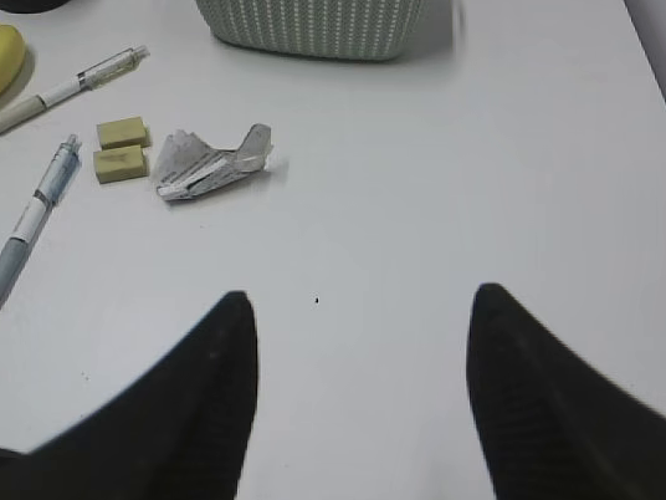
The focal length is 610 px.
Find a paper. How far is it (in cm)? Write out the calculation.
Position in the image: (209, 163)
Endpoints: (155, 168), (267, 157)
Apparent size = √((267 - 155)² + (168 - 157)²) = 113 px
True size ≈ 7.7 cm
Depth = focal length · true size / apparent size = 610 · 7.7 / 113 = 41.6 cm
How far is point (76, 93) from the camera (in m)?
0.464
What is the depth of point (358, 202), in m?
0.420
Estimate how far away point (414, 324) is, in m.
0.367
